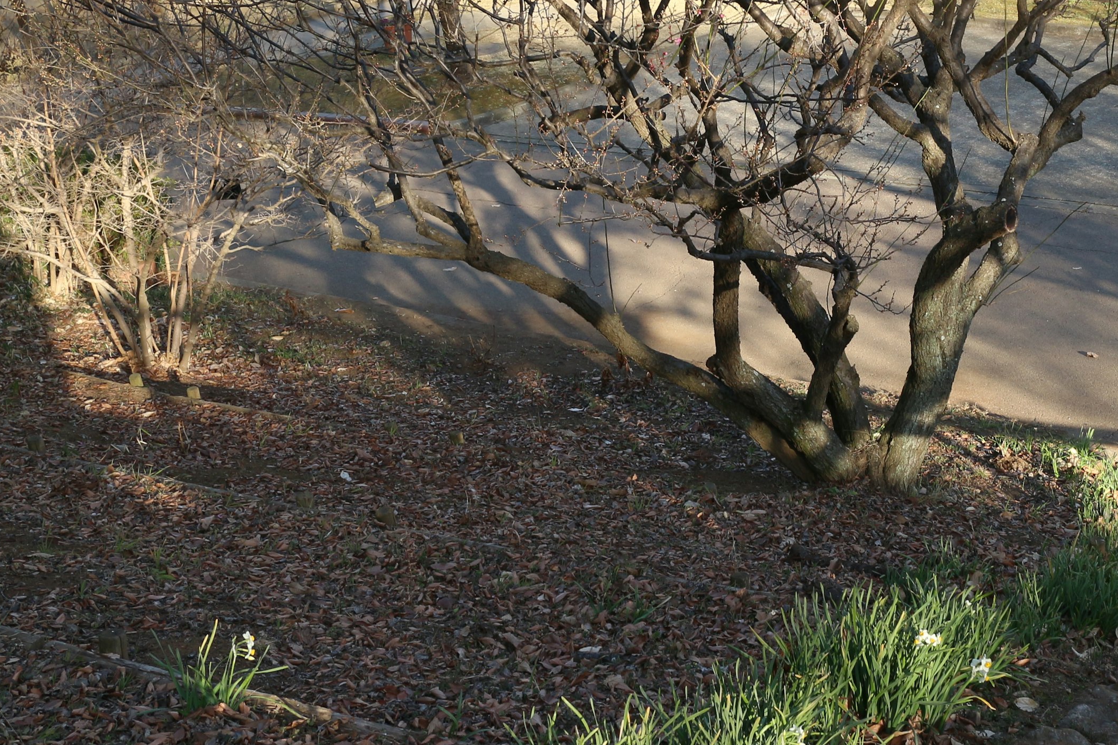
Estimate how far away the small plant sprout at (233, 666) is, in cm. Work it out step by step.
Opposite edges: (183, 702), (255, 639)
True size ~ 30.8 cm
Size in the image = sqrt((255 - 183)**2 + (702 - 639)**2) = 96 px
Focal length ~ 1610 px
Depth = focal length * true size / size in the image = 1610 * 30.8 / 96 = 516.5 cm
